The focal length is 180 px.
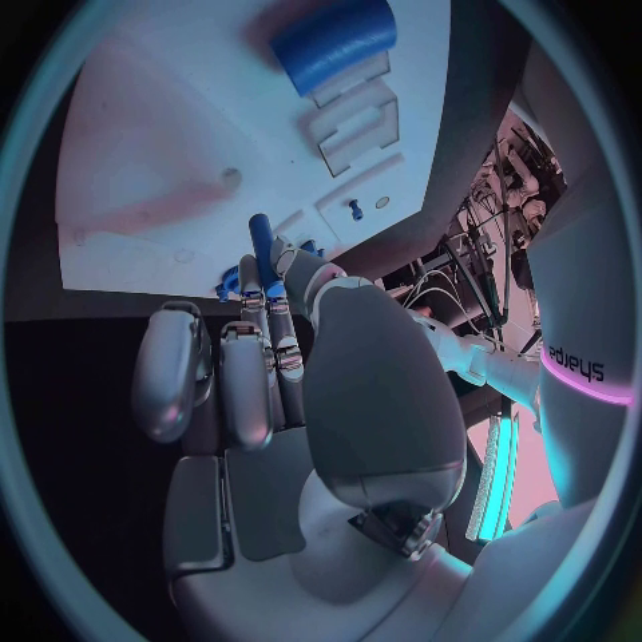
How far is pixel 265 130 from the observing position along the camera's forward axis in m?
0.10

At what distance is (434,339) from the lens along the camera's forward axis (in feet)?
1.20

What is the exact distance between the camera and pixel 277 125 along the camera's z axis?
0.323 feet

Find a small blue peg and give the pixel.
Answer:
(264, 244)

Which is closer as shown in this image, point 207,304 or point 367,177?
point 367,177

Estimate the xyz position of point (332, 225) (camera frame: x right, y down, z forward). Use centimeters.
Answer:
(2.3, -10.6, 23.7)

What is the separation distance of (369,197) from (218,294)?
0.25 meters

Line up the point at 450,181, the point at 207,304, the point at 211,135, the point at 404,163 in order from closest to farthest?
the point at 211,135
the point at 404,163
the point at 450,181
the point at 207,304

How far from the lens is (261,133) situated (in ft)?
0.33

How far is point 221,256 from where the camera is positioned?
8.17 inches

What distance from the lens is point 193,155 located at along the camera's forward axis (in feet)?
0.29

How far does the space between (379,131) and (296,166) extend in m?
0.07

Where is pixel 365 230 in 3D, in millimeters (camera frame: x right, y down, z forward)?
(86, -125, 292)

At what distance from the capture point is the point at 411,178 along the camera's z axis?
0.20m

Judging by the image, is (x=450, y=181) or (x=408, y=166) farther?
(x=450, y=181)

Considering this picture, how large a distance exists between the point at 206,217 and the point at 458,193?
0.43 metres

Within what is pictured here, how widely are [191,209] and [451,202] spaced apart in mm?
455

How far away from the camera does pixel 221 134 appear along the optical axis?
0.09m
